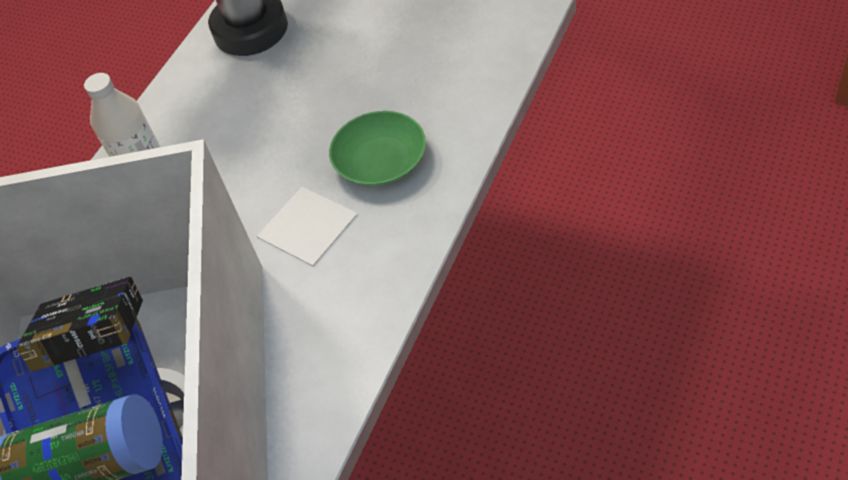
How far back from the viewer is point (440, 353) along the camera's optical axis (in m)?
1.777

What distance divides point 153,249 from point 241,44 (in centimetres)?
39.4

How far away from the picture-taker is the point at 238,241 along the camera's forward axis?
1066 millimetres

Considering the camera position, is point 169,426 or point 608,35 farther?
point 608,35

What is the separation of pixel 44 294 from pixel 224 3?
465mm

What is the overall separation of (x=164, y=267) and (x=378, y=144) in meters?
0.307

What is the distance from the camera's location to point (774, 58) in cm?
209.5

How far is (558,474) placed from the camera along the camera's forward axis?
5.286 feet

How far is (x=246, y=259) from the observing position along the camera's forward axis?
1089 millimetres

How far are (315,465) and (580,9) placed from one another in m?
1.543

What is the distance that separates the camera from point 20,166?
2.215 metres

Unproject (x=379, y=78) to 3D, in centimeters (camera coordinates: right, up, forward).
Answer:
(-5.9, 21.6, 133.1)

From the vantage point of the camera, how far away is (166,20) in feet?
8.050

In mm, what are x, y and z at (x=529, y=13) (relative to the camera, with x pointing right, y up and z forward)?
(145, 310, 1367)

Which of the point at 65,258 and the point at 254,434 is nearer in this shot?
the point at 254,434

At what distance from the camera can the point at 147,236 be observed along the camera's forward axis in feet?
3.549

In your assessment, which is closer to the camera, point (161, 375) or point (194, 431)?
point (194, 431)
